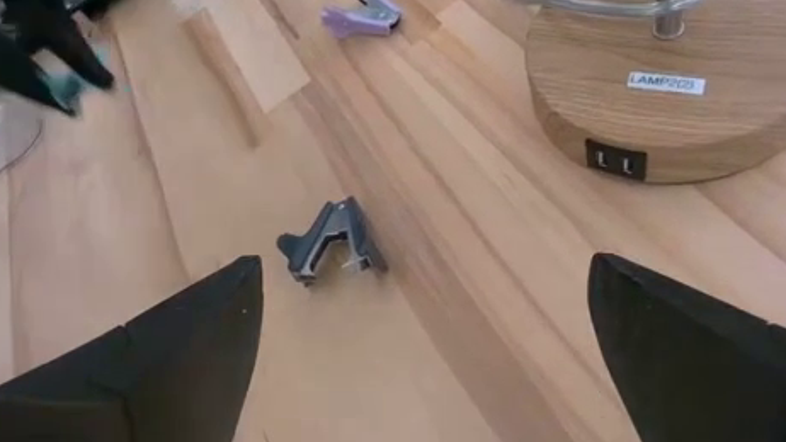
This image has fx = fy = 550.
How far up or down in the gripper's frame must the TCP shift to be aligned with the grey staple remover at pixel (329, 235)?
Move the gripper 7.9 centimetres down.
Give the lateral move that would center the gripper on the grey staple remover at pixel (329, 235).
That's 3.8 centimetres to the left.
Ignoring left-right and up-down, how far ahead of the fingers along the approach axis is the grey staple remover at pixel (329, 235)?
18.1 centimetres along the approach axis.
